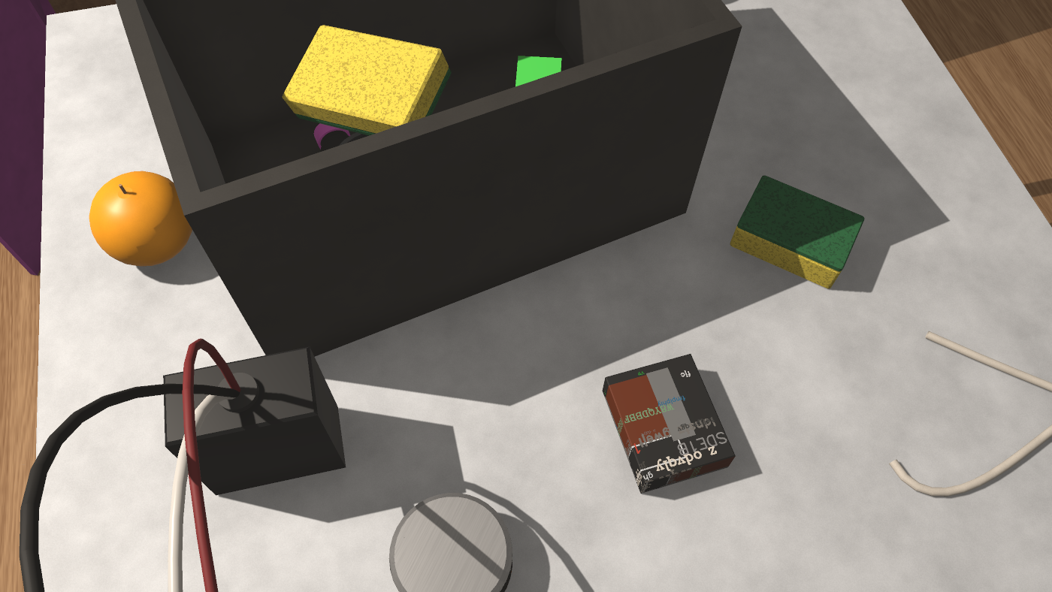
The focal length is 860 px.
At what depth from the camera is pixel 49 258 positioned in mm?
744

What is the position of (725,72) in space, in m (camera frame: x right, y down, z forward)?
(0.144, -0.161, 0.620)

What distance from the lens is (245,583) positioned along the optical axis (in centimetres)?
61.4

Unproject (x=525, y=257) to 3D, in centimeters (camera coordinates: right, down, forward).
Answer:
(0.0, -3.2, 71.6)

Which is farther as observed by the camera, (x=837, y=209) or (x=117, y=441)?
(x=837, y=209)

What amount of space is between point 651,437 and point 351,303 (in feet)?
0.814

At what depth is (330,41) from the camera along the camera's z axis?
27.27 inches

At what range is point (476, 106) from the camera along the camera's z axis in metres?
0.546

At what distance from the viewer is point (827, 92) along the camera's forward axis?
84.8 cm

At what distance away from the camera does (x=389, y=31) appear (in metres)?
0.785

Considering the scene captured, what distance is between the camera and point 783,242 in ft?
2.358

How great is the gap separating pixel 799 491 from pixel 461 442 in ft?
0.850

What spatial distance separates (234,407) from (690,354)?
34.0 centimetres

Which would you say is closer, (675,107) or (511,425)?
(675,107)

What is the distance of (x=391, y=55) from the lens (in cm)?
67.4

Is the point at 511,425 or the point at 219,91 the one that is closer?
the point at 511,425

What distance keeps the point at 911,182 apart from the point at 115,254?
0.698m
